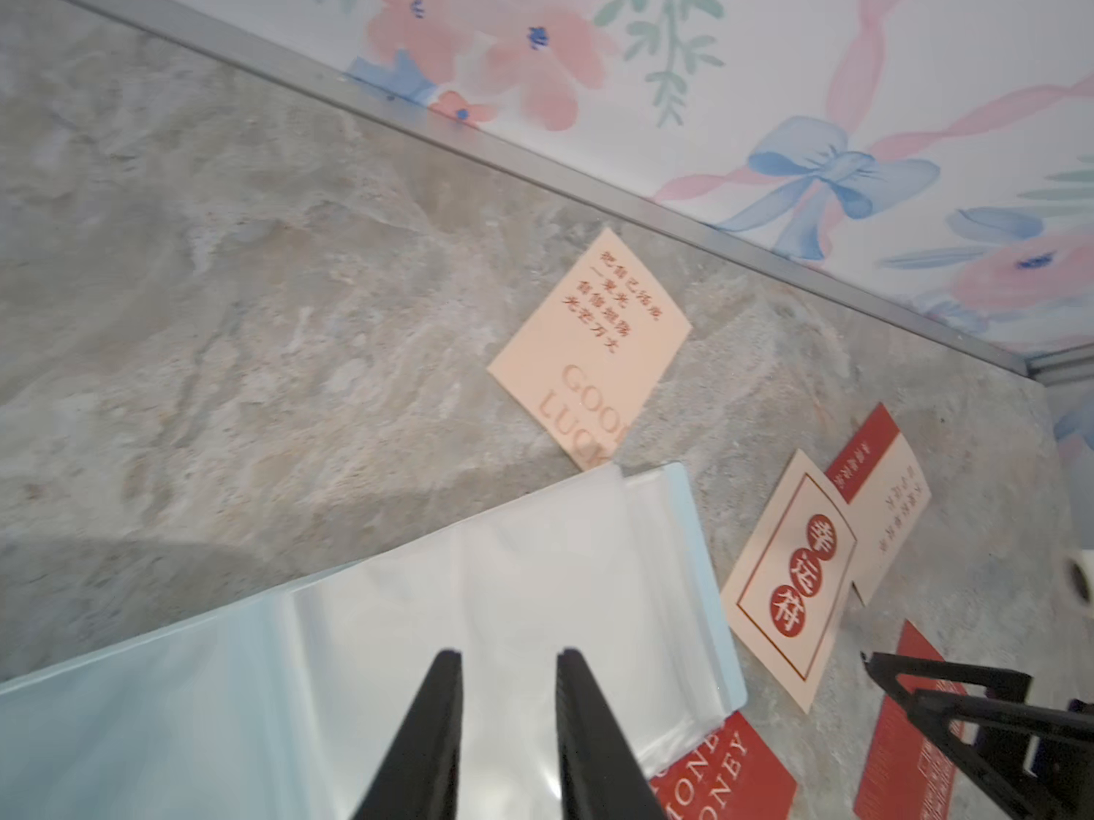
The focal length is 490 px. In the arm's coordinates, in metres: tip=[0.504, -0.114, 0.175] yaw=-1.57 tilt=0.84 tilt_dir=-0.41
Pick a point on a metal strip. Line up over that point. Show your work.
Metal strip: at (503, 163)
Where the gripper would land: (376, 592)
Offset right in the picture ≈ 0.067 m
Offset up in the picture ≈ 0.252 m
Picture right, in the arm's axes = (cos(yaw), sin(yaw)) = (cos(-1.57), sin(-1.57)) = (0.001, -1.000)
Picture up, in the arm's axes = (-sin(yaw), cos(yaw)) = (1.000, 0.001)
Move = offset right · picture right + offset up · picture up = 0.067 · (0.001, -1.000) + 0.252 · (1.000, 0.001) = (0.252, -0.067) m
New position = tip + move = (0.504, -0.114) + (0.252, -0.067) = (0.756, -0.181) m
Distance to move = √(0.252² + (-0.067)²) = 0.261 m
Lined up before moving (within 0.02 m)? 0.261 ≥ 0.02, so no
